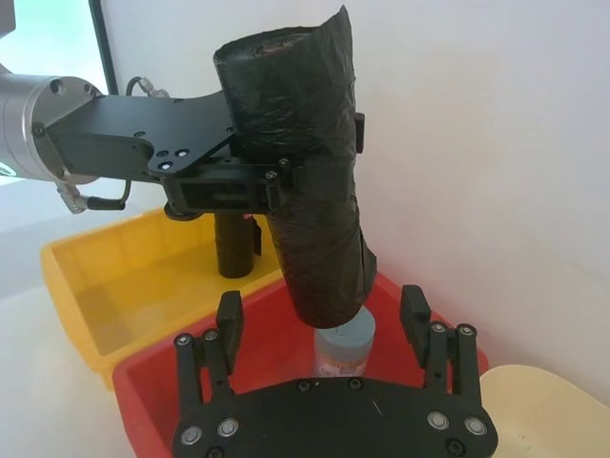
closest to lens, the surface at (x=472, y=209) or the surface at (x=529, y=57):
The surface at (x=529, y=57).
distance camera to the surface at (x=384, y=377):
36 cm.
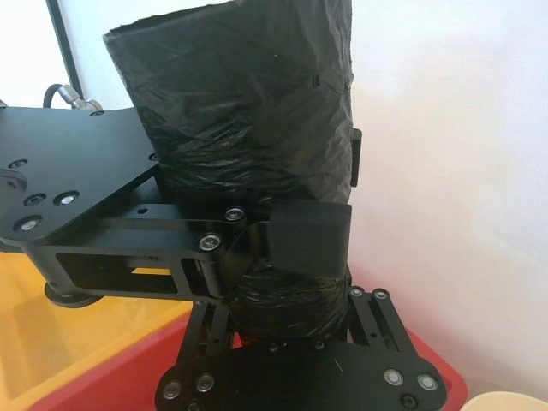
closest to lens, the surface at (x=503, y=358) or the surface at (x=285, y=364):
The surface at (x=285, y=364).
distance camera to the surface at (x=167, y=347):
26 cm.
